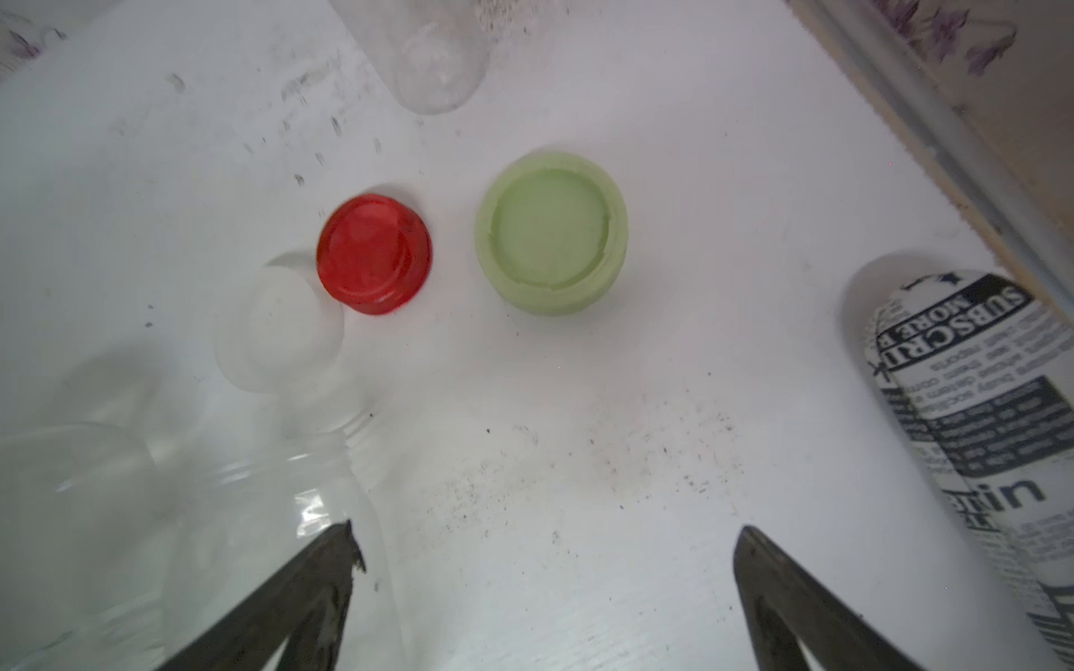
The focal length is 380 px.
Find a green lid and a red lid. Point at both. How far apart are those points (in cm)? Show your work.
Green lid: pixel (550, 234), depth: about 20.2 cm
Red lid: pixel (375, 247), depth: about 20.6 cm
Offset in the image plane: about 9.6 cm
Depth offset = 20.6 - 20.2 = 0.4 cm
Distance = sqrt(offset in the image plane^2 + depth offset^2) = sqrt(9.6^2 + 0.4^2) = 9.6 cm
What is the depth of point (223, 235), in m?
0.238
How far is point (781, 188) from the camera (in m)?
0.197
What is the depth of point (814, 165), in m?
0.197
